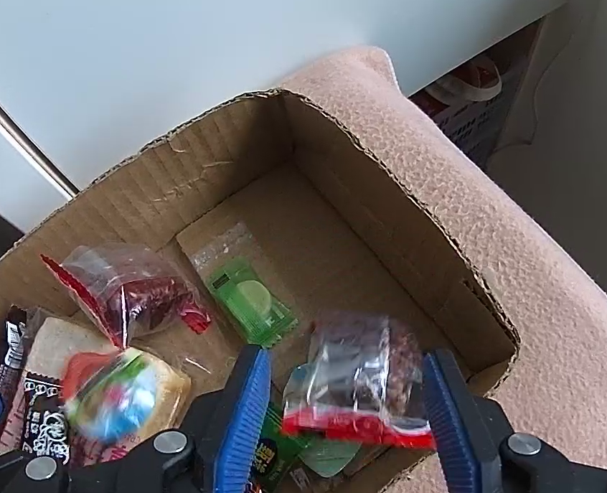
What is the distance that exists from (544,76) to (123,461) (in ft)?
2.450

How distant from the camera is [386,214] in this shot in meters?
0.192

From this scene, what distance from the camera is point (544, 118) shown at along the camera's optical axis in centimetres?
66.3

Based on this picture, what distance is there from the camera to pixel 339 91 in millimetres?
275

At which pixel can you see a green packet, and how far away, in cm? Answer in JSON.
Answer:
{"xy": [247, 296], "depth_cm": 21.1}

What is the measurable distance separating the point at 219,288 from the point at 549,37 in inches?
24.53

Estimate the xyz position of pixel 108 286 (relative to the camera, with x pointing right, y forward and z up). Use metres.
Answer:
(-0.079, 0.166, -0.016)

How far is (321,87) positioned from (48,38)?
17.4 cm

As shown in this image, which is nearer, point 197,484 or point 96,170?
point 197,484

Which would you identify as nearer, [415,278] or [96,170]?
[415,278]

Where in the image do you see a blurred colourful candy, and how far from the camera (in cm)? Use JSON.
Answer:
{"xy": [110, 404], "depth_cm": 15.7}

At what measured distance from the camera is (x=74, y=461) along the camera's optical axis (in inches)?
6.03

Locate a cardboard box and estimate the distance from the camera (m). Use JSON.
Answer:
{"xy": [339, 167], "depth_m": 0.209}

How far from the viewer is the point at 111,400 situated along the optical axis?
0.158m

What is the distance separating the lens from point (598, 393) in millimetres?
176

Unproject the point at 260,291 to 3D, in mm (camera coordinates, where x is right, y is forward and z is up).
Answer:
(-21, 211, -22)

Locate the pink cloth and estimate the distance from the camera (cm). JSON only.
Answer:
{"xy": [519, 296], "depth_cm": 20.4}

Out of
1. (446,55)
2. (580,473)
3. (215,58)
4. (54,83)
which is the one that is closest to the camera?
(580,473)

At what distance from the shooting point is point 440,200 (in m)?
0.230

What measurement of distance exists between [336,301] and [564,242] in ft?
2.595

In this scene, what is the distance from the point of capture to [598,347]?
0.607 feet
